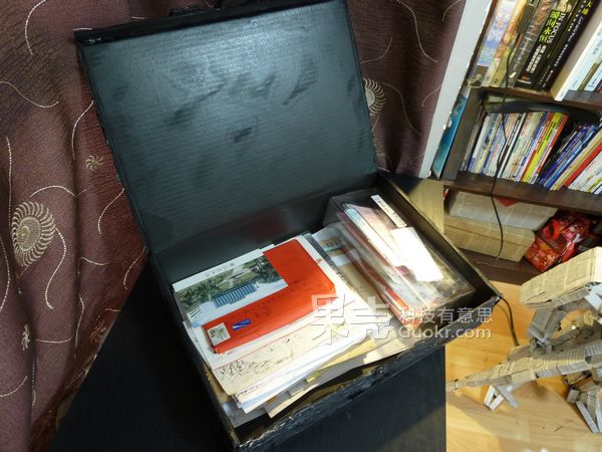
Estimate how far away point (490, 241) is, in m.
1.751
